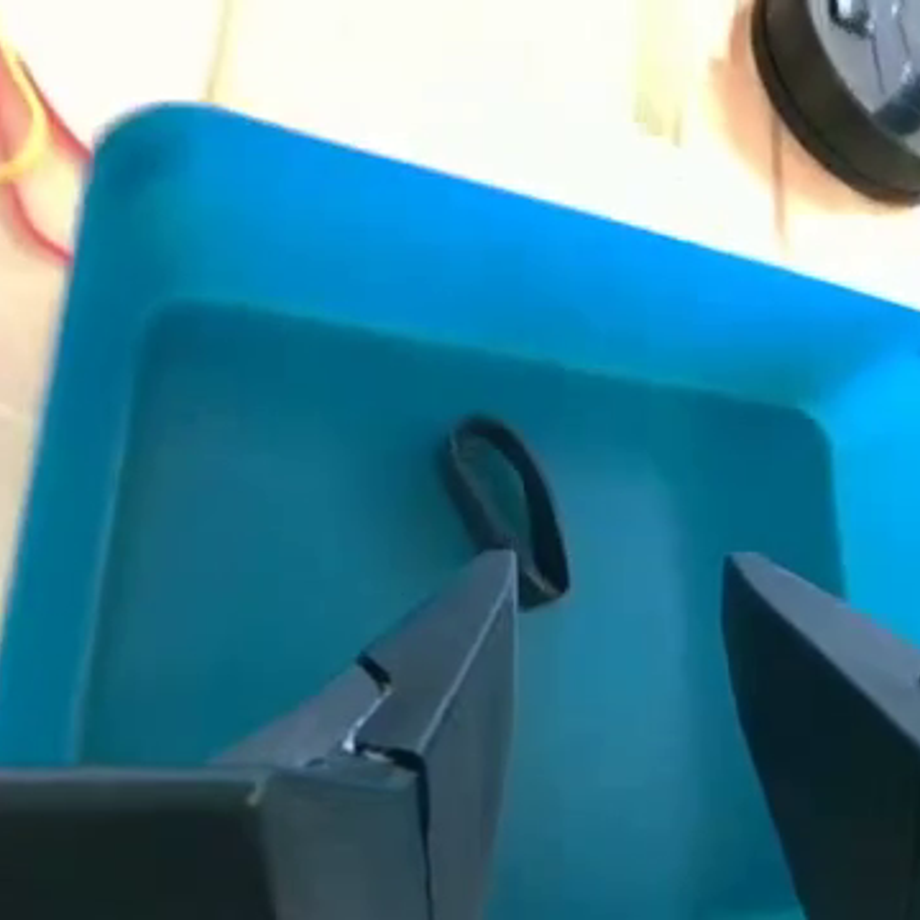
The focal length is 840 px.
Which vertical adjustment, up or down in the camera picture, aims the jaws straight at the teal-blue bin at column 336, row 297? -> Up.
Could you work out how far sideways the hand needs to shift to line up with the teal-blue bin at column 336, row 297, in m? Round it. -> Left 0.07 metres.
The teal-blue bin at column 336, row 297 is how far from the camera, in m? Round it. -> 0.23 metres.
